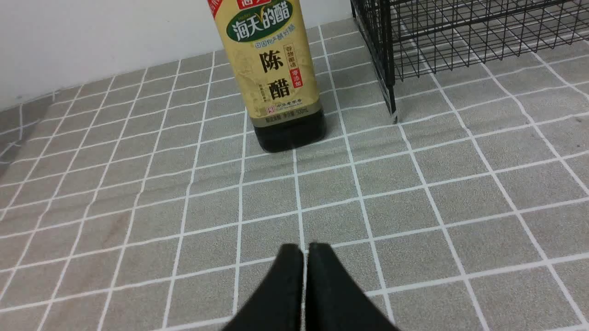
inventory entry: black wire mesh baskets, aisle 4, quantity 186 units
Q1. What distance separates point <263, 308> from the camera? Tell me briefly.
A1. The estimated depth of point <263, 308> from the camera is 8.0 centimeters.

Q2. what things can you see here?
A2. a labelled vinegar bottle, a black wire mesh object and a gripper tip

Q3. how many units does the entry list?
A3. 186 units

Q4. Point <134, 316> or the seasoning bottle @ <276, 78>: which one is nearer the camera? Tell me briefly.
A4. For point <134, 316> versus the seasoning bottle @ <276, 78>, closer to the camera is point <134, 316>.

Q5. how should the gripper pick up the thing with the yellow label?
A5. keep it upright and grip its sides

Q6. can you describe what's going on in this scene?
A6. a vinegar bottle with a yellow label and a dark base stands on a grey surface marked with a grid of pale lines. next to it, at the top right, is part of a black wire mesh object. the dark tip of the gripper pokes in at the bottom, and it isn't holding anything.

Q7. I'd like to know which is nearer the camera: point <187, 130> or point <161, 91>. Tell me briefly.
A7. Looking at point <187, 130> and point <161, 91>, the camera sits closer to point <187, 130>.

